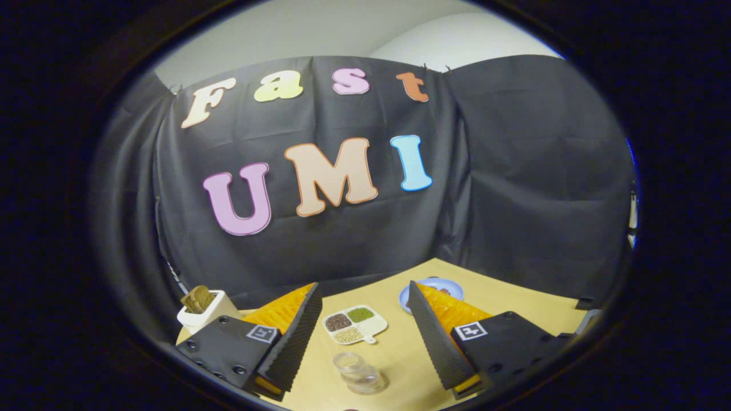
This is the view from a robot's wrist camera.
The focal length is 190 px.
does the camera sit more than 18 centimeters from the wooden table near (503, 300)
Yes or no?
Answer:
yes
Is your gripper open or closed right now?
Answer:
Your gripper is open, with a wide gap between its jaws.
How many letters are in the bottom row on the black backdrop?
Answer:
Three letters.
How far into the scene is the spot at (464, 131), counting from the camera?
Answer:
101 centimeters
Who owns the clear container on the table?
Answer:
Can't tell from a photo.
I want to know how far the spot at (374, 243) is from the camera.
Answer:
74 centimeters
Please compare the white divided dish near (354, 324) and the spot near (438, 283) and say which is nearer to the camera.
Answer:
the white divided dish
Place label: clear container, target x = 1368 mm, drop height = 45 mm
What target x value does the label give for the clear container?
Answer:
The label gives a target x of 1368 mm.
